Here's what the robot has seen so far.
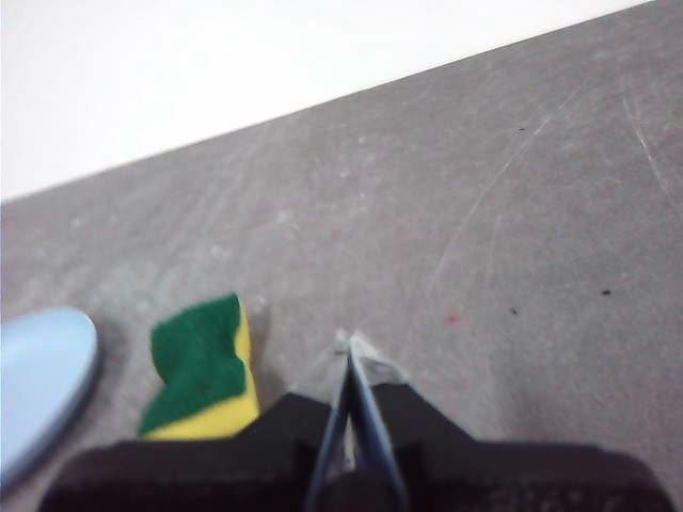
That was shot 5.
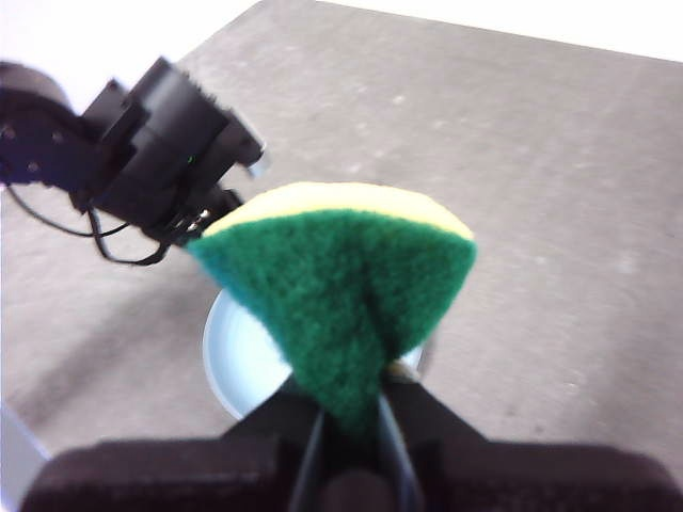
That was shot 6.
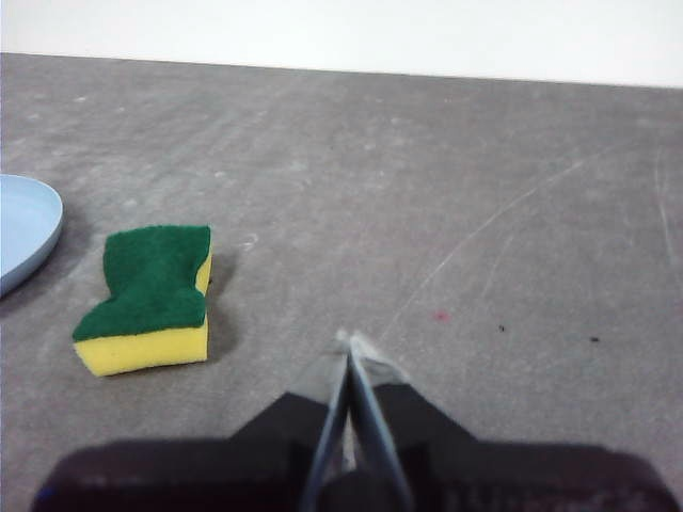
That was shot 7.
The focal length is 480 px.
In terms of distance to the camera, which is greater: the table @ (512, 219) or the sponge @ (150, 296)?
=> The table is deeper.
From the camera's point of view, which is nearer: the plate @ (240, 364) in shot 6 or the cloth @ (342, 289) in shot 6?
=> That's the cloth.
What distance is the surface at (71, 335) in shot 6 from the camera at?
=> Roughly 52.1 cm from the viewpoint.
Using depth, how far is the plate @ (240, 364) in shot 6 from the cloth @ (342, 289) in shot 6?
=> Estimated: 39.8 cm.
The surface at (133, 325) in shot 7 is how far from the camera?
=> Its depth is about 25.6 cm.
